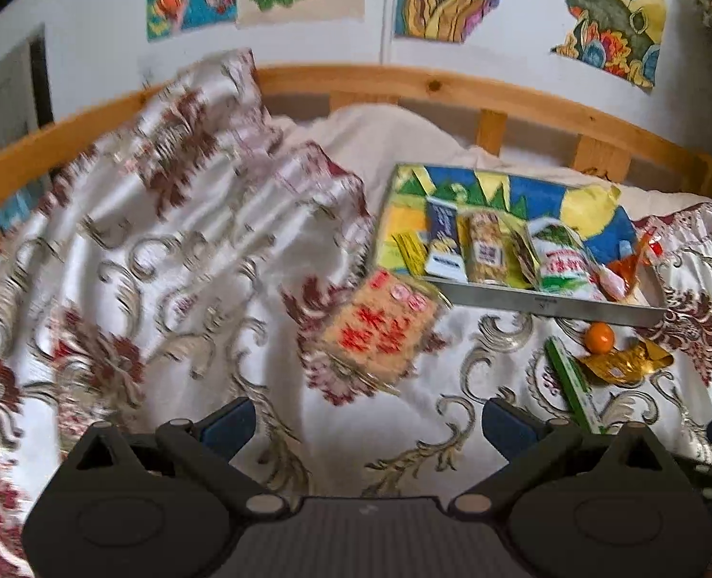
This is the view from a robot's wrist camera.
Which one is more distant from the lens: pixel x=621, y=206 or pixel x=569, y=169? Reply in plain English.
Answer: Of pixel x=621, y=206 and pixel x=569, y=169, the one sitting further away is pixel x=569, y=169.
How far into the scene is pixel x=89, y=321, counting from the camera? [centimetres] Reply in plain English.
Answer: Measured from the camera, pixel x=89, y=321 is 20.5 centimeters away.
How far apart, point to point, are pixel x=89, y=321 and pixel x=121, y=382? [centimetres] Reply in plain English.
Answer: The estimated distance from pixel x=121, y=382 to pixel x=89, y=321 is 5.2 centimeters.
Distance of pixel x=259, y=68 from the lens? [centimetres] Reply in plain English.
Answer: The depth of pixel x=259, y=68 is 55.1 centimeters.
